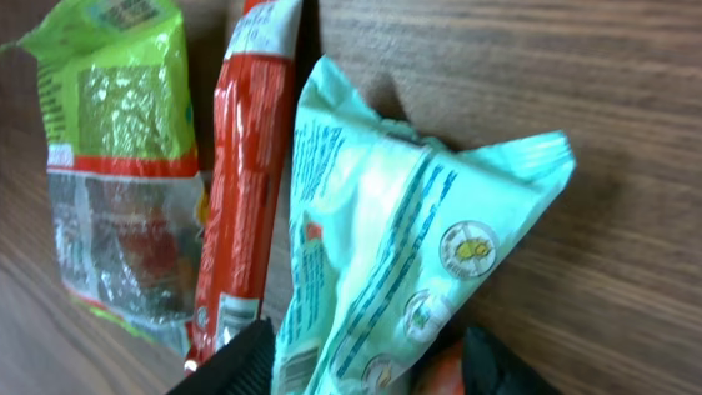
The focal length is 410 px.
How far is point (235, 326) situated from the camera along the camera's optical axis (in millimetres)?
140

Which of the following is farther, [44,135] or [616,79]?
[44,135]

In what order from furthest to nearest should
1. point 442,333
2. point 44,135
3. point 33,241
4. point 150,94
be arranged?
point 33,241
point 44,135
point 150,94
point 442,333

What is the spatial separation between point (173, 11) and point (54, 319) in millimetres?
284

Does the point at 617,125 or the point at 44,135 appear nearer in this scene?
the point at 617,125

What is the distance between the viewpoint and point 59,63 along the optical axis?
207 millimetres

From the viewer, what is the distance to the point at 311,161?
0.11m

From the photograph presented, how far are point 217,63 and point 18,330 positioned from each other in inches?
14.07

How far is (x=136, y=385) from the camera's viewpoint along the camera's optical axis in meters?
0.27

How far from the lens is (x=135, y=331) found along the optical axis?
20.8cm

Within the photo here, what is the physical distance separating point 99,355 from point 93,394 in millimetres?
42

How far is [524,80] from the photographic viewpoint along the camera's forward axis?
111mm

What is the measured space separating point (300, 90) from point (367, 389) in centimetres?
10.3

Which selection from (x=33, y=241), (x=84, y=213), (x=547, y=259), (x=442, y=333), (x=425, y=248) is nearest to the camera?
(x=425, y=248)

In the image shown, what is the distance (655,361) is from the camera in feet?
0.34

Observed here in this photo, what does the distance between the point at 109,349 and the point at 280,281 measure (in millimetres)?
181

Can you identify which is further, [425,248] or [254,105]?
[254,105]

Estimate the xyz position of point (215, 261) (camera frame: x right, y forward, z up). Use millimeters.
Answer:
(-47, 143, -22)

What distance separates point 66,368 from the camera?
0.33 meters

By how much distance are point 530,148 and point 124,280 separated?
0.18 metres

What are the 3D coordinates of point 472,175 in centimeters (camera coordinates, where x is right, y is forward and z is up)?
(2.7, 9.0, 0.5)

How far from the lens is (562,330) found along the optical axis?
0.12 meters

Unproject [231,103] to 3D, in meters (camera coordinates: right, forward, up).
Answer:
(-0.041, 0.141, 0.032)
